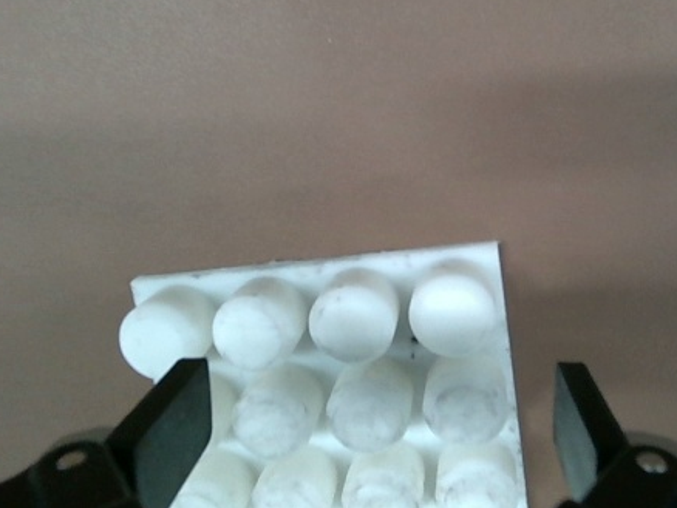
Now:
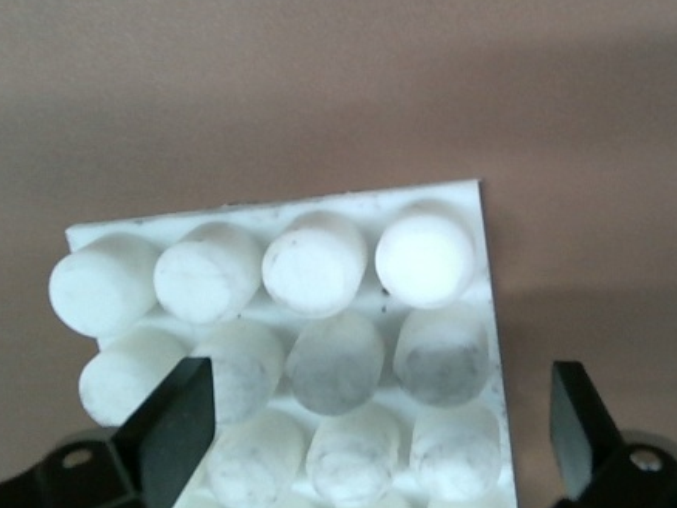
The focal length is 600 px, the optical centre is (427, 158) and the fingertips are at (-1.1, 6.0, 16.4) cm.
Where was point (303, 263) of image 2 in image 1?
[346, 317]
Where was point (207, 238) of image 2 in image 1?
[260, 293]
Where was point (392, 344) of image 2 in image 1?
[420, 387]
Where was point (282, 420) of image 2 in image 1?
[321, 456]
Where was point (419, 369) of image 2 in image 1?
[445, 411]
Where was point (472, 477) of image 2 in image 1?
out of view
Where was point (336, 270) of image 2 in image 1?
[374, 324]
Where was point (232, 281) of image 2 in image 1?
[282, 332]
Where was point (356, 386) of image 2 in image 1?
[389, 426]
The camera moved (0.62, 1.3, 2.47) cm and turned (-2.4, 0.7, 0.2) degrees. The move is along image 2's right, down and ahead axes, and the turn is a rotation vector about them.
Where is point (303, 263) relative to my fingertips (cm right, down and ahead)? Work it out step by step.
Match in image 1: (346, 317)
Lens distortion: small
With the camera's turn undone = (346, 317) rotated by (2.4, -0.7, -0.2) degrees = (340, 291)
Parallax in x = 340 - 303 = 37 px
Pixels from centre = 340 - 427 = -87 px
Depth = (focal length * move right - pixels from centre * move ahead) / parallax = (600 * 0.62 - (-87) * 2.47) / 37 = (372 - (-214.89)) / 37 = 586.89 / 37 = 15.9 cm
Right of the camera = (x - centre x) * depth / focal length = (303 - 427) * 15.9 / 600 = -3.3 cm
Down from the camera = (y - centre y) * depth / focal length = (263 - 158) * 15.9 / 600 = 2.8 cm
Offset = (right, down, depth) - fingertips = (-3.3, 2.8, 15.9) - (-1.1, 6.0, 16.4) = (-2.2, -3.2, -0.5) cm
If I closed now, would that point be between the fingertips? no
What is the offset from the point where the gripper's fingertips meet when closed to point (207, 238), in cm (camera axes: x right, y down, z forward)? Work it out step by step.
Match in image 1: (260, 293)
Lens distortion: small
With the camera's turn undone = (260, 293) rotated by (2.4, -0.7, -0.2) degrees = (254, 268)
Parallax in x = 254 - 207 = 47 px
Pixels from centre = 254 - 427 = -173 px
Depth = (focal length * move right - pixels from centre * move ahead) / parallax = (600 * 0.62 - (-173) * 2.47) / 47 = (372 - (-427.31)) / 47 = 799.31 / 47 = 17.0 cm
Right of the camera = (x - centre x) * depth / focal length = (207 - 427) * 17.0 / 600 = -6.2 cm
Down from the camera = (y - centre y) * depth / focal length = (238 - 158) * 17.0 / 600 = 2.3 cm
Offset = (right, down, depth) - fingertips = (-6.2, 2.3, 17.0) - (-1.1, 6.0, 16.4) = (-5.1, -3.7, 0.6) cm
If I closed now, would that point be between the fingertips? no
